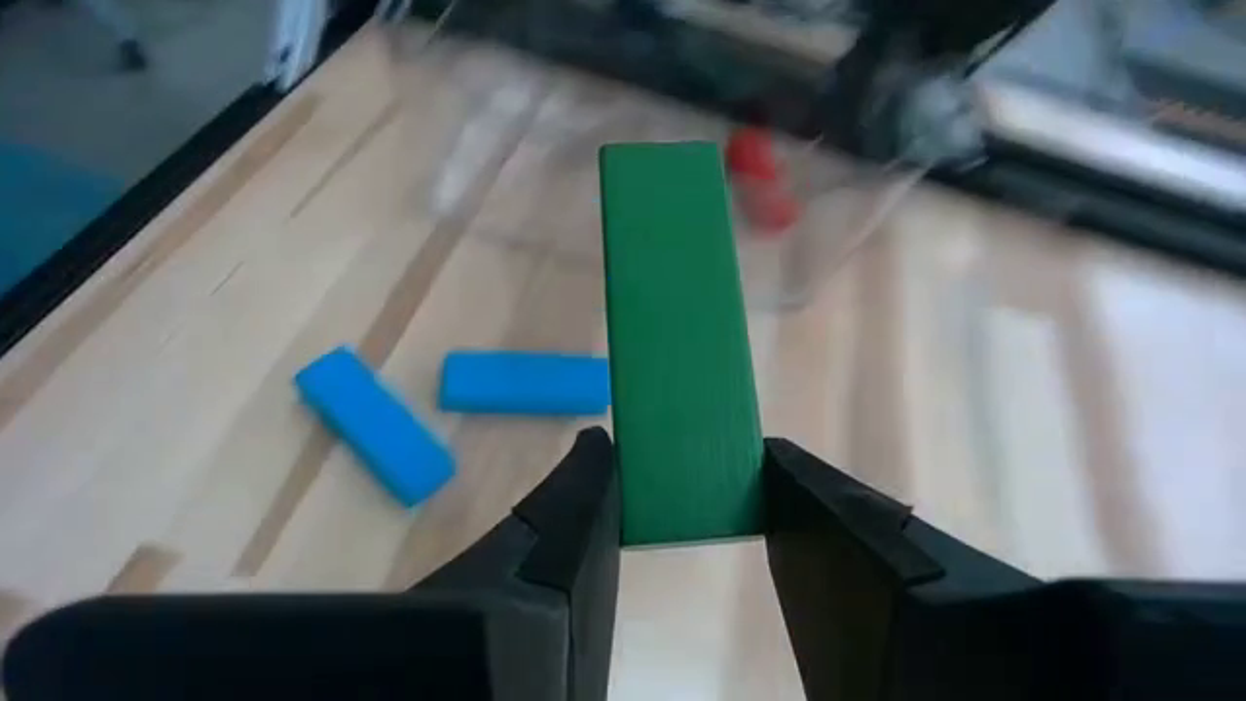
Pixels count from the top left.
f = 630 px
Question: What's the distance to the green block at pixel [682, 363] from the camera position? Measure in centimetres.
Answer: around 10.3 cm

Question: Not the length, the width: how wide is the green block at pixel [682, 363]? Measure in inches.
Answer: around 0.9 in

